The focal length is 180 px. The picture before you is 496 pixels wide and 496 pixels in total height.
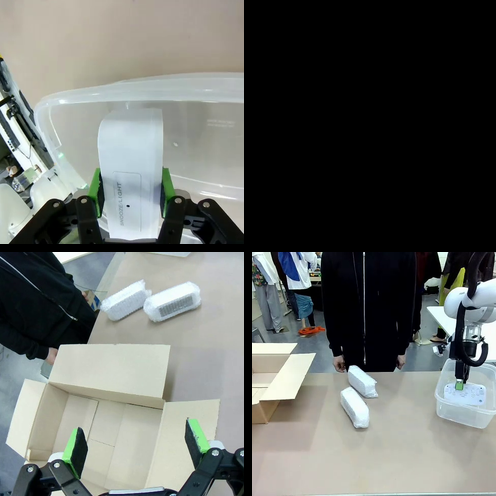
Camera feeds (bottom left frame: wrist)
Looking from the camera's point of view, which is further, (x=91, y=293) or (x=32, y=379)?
(x=32, y=379)

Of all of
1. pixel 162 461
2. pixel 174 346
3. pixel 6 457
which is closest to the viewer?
pixel 162 461

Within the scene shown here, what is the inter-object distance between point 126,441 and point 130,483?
4.49 inches

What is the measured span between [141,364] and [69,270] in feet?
11.122

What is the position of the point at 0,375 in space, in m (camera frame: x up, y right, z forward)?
(-0.025, -2.129, 2.724)

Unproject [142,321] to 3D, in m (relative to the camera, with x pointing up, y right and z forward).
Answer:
(0.174, 0.068, 0.592)

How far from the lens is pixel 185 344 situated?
0.498 m

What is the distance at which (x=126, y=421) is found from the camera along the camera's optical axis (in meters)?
0.481

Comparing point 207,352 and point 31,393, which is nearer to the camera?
point 207,352

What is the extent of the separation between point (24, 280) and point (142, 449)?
2.357 feet

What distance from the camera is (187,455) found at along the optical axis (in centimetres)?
27.0

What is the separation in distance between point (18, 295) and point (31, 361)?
203.3 cm

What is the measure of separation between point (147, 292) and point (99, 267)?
250.7cm

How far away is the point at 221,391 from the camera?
0.410m

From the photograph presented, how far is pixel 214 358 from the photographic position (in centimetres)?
44.9

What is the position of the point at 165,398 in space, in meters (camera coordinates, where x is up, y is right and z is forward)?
(-0.064, 0.111, 0.465)

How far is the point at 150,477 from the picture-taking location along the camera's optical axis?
311mm

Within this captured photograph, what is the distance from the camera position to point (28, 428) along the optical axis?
1.580ft

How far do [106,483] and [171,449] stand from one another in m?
0.241

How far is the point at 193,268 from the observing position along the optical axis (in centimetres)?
59.5

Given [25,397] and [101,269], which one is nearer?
[25,397]

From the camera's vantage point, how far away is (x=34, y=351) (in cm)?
76.7

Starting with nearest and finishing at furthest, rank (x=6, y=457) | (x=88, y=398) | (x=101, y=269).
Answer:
(x=88, y=398) < (x=6, y=457) < (x=101, y=269)
